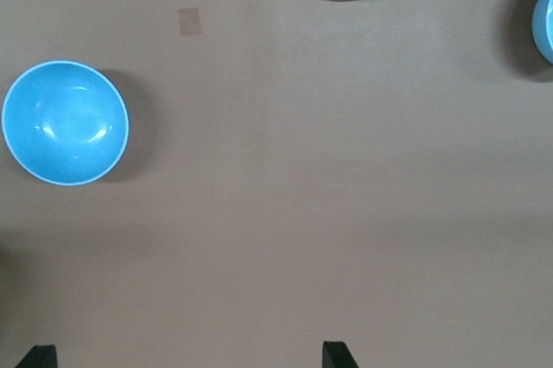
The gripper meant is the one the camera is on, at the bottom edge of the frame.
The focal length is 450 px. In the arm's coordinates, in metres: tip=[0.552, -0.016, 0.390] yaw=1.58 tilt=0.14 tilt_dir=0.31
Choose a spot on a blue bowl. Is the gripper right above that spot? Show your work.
Blue bowl: pixel (64, 113)
Going straight down, the gripper lands at: (198, 161)
Gap right in the picture ≈ -0.157 m
Gap up in the picture ≈ 0.063 m
Picture right, in the arm's axes = (cos(yaw), sin(yaw)) = (cos(1.58), sin(1.58)) = (-0.009, 1.000)
Picture up, in the arm's axes = (-sin(yaw), cos(yaw)) = (-1.000, -0.009)
Move = gap right * picture right + gap up * picture up = -0.157 * (-0.009, 1.000) + 0.063 * (-1.000, -0.009) = (-0.062, -0.158) m
Target = tip + move = (0.552, -0.016) + (-0.062, -0.158) = (0.490, -0.174) m
Length of the move = sqrt((-0.062)^2 + (-0.158)^2) = 0.170 m
Lined up (within 0.02 m)? 0.170 >= 0.02, so no
